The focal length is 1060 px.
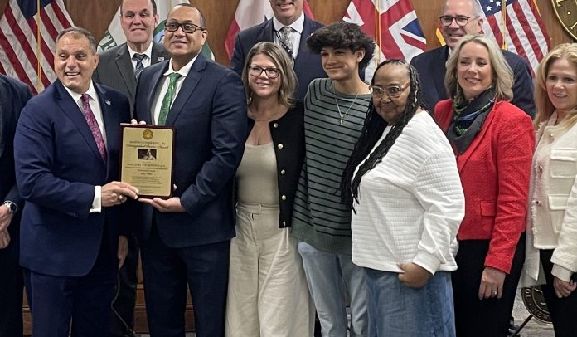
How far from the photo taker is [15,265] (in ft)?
13.0

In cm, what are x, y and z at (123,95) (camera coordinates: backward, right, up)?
(-400, -62, 28)

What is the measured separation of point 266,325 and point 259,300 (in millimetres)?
98

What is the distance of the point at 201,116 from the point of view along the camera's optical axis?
12.4 feet

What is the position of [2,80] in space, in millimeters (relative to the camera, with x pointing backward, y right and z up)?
(-3998, -1085, 335)

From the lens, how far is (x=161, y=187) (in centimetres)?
376

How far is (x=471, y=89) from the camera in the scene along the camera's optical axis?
11.3 ft

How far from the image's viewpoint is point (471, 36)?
11.4 ft

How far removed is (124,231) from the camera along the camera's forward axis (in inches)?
158

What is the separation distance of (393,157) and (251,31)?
127cm

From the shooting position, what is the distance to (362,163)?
11.2 ft

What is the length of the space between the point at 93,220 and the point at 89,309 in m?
0.35

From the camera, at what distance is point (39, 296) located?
3812 millimetres

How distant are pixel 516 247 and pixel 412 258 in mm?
374

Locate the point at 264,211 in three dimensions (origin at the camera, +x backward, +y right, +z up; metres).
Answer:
(-3.82, -0.09, -0.15)

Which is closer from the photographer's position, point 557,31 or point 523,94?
point 523,94

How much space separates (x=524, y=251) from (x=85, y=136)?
157 cm

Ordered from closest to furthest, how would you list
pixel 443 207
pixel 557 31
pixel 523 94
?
pixel 443 207, pixel 523 94, pixel 557 31

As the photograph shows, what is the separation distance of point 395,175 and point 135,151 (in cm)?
97

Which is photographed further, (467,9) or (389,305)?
(467,9)

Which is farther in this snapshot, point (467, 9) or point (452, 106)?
point (467, 9)

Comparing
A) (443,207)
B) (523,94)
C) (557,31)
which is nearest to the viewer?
(443,207)

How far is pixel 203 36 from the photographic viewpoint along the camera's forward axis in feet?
12.7
